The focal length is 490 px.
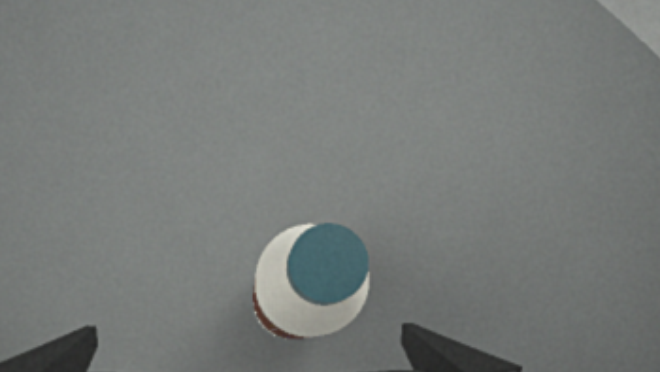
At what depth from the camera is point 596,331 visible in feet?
1.136

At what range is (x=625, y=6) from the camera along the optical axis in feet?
4.989

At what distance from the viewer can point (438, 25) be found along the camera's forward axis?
16.37 inches

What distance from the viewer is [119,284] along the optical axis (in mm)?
303

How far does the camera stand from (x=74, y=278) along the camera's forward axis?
29.8cm

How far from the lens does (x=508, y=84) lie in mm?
407

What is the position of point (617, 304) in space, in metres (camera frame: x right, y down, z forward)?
(0.242, 0.103, 0.356)

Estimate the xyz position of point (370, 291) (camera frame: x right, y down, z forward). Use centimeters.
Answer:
(2.9, 7.2, 33.0)

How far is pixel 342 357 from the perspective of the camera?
0.313m

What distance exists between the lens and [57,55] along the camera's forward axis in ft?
1.143
